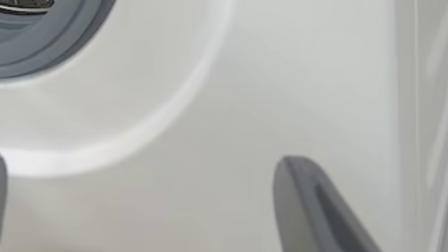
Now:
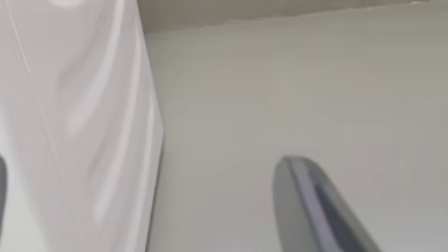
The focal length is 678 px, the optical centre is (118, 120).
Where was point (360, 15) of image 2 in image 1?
out of view
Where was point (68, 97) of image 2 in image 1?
[431, 30]
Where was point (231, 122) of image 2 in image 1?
out of view
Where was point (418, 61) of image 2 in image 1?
out of view
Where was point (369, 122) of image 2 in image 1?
out of view
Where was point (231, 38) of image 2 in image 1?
out of view
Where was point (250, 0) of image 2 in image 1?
out of view
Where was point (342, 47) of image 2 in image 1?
out of view
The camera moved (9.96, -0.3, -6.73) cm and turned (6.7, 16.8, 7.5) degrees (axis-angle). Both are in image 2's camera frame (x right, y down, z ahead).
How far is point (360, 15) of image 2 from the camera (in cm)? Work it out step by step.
Same point in image 1: out of view, so can't triangulate
Depth by eye ~ 113.7 cm
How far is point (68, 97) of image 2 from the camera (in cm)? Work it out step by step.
Same point in image 1: (431, 30)
Lens distortion: small
Corrected for the turn = (431, 30) rotated by (-6.7, -16.8, -7.5) degrees = (204, 90)
Shift in x = 204 - 68 = 136 px
Pixels from centre = 204 - 118 = 86 px
Depth = (focal length * move right - pixels from centre * move ahead) / shift = (678 * 9.96 - 86 * (-6.73)) / 136 = (6752.88 - (-578.78)) / 136 = 7331.66 / 136 = 53.9 cm
